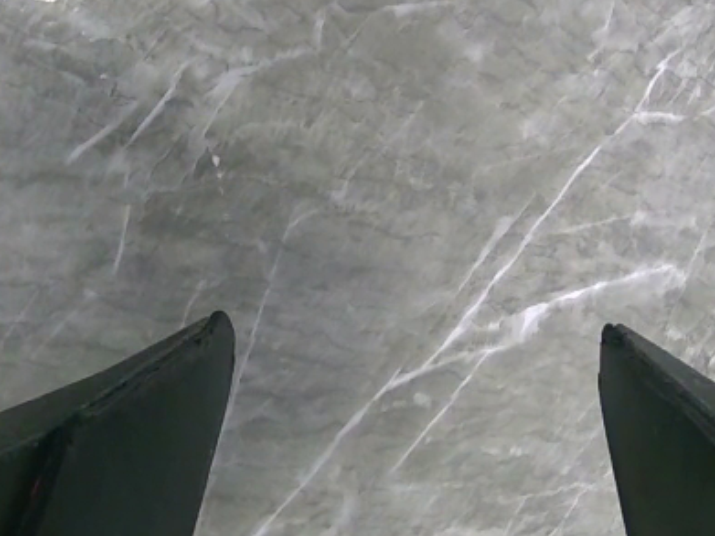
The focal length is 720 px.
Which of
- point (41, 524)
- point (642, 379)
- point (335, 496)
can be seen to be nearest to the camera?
point (41, 524)

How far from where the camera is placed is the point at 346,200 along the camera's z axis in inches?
9.40

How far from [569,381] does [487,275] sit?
0.073 meters

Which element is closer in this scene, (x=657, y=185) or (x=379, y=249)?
(x=379, y=249)

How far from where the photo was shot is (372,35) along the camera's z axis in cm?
22.6

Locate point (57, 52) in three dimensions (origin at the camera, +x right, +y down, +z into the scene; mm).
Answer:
(-77, -56, 193)

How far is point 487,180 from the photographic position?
26.0 centimetres

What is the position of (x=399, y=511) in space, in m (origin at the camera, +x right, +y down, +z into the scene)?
(0.017, 0.097, 0.288)

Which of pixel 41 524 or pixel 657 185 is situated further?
pixel 657 185

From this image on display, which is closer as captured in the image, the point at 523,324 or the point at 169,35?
the point at 169,35

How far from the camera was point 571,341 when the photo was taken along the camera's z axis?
30.1 centimetres

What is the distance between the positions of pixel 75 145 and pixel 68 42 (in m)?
0.027

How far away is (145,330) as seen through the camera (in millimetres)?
224

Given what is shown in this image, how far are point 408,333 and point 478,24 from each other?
0.112 metres

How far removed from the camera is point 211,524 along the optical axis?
0.253 m

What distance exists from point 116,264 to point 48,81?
53 mm

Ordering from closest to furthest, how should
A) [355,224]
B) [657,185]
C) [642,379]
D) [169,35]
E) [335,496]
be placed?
[642,379]
[169,35]
[355,224]
[335,496]
[657,185]

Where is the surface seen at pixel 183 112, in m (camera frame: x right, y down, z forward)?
(-0.049, -0.044, 0.210)

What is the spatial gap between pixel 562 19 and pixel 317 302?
0.135 meters

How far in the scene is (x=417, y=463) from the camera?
11.18 inches

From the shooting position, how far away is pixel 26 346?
211 mm

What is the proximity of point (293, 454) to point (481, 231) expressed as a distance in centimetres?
10.5

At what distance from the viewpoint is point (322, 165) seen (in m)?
0.232
